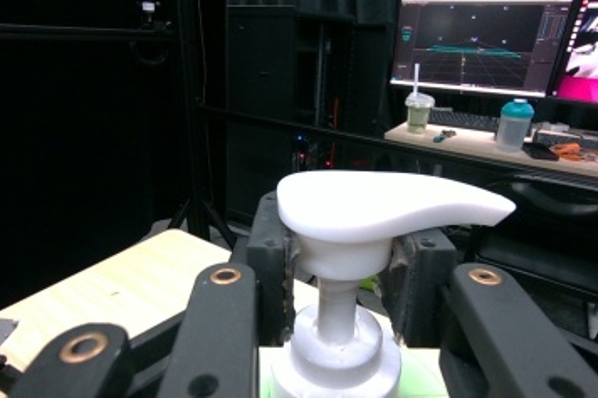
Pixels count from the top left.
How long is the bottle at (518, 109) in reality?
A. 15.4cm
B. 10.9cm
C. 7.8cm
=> A.
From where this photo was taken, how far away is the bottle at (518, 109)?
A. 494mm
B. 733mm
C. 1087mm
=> C.
